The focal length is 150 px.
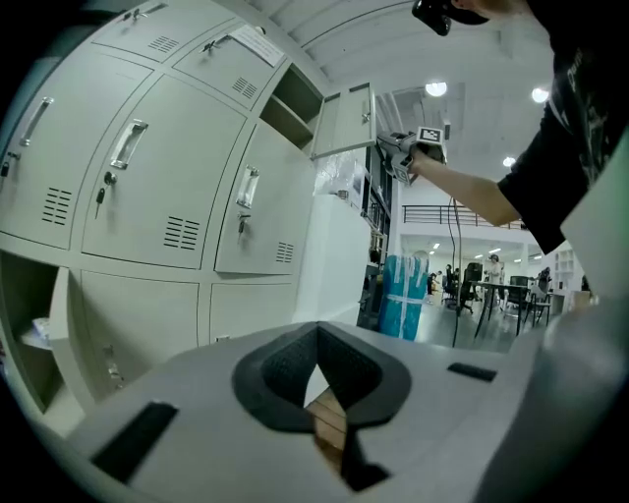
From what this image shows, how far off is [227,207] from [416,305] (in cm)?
161.0

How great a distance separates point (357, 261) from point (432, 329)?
8.247ft

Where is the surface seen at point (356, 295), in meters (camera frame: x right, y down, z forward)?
(0.241, 0.269, 0.835)

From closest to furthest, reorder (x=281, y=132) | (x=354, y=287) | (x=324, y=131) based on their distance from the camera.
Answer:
(x=324, y=131), (x=281, y=132), (x=354, y=287)

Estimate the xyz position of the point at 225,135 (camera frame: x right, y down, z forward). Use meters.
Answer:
(-0.223, -0.286, 0.280)

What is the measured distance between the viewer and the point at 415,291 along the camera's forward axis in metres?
1.23

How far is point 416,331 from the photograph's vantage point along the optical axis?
3.957 ft

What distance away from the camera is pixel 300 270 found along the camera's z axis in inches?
21.11

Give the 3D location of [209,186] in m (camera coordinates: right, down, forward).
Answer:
(-0.238, -0.144, 0.279)

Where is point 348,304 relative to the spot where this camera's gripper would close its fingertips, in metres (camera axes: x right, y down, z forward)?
(0.171, 0.241, 0.654)

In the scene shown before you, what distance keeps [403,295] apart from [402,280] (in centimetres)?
14.3

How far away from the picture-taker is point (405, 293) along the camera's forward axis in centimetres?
125.7

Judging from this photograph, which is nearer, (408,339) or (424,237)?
(408,339)

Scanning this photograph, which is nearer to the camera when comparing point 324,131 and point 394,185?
point 324,131

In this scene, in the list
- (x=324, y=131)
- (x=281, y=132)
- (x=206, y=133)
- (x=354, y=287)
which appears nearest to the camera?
(x=206, y=133)

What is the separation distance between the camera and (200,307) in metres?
0.28

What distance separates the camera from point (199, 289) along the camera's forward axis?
0.915 feet

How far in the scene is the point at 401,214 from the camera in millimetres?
5730

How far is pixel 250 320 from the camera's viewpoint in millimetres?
385

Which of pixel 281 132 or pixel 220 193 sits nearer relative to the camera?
pixel 220 193

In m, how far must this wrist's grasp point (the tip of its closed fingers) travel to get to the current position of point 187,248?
0.32

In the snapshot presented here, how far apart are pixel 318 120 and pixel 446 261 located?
7140 mm

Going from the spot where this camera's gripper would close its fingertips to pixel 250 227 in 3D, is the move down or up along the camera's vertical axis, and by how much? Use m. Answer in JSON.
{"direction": "up", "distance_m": 0.112}

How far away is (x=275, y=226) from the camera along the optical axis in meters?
0.43

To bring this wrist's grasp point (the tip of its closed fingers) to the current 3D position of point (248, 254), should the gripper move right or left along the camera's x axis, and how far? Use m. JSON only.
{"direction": "left", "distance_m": 0.185}

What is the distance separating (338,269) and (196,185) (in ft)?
1.88

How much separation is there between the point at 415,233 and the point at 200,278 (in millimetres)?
7031
